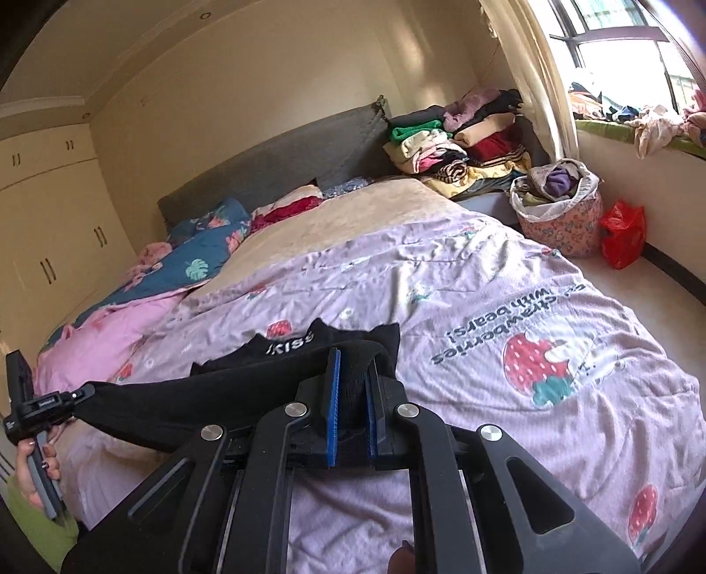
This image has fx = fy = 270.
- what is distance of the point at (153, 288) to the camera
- 90.7 centimetres
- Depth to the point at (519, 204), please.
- 117.1 centimetres
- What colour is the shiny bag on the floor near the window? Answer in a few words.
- Bright red
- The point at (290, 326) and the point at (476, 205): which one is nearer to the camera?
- The point at (290, 326)
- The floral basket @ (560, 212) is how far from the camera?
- 97.3 centimetres
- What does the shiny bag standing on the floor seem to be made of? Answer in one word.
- Plastic
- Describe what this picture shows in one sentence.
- Grippers are handling a black garment on a bed with a strawberry-patterned cover, in a bedroom with a pile of folded clothes, cupboards and a window.
